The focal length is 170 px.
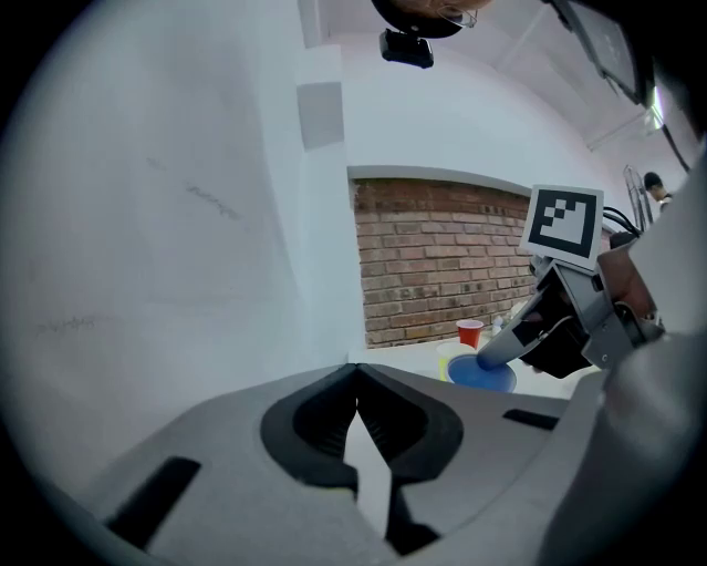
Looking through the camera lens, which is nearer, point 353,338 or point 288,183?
point 288,183

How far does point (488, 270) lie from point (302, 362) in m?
0.923

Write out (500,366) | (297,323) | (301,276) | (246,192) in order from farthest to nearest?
(301,276), (297,323), (246,192), (500,366)

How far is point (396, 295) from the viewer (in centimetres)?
70.6

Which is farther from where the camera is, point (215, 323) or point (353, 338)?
point (353, 338)

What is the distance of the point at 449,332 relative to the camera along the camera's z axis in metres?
0.711

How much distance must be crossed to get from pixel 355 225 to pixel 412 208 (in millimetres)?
278

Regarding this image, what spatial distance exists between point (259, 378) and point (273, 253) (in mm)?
197

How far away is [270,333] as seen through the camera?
23.1 cm

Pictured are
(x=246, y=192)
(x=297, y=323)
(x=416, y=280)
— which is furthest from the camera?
(x=416, y=280)

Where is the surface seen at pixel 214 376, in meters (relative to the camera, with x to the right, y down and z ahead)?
(-0.121, 0.081, 0.109)

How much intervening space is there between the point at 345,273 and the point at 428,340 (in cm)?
51.7

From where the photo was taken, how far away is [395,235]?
0.710m

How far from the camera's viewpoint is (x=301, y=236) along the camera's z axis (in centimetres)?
46.2

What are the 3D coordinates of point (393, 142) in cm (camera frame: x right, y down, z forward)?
(16.1, -57.3, 55.1)

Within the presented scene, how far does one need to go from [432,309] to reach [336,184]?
2.101 feet

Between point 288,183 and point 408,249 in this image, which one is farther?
point 408,249

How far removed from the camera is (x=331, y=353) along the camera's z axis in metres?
0.494

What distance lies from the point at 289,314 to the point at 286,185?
29.0cm

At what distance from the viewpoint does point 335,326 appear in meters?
0.497

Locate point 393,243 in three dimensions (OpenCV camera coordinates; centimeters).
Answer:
(17.4, -17.5, 70.9)

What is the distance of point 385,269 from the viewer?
707mm

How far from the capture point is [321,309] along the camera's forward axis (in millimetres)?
494
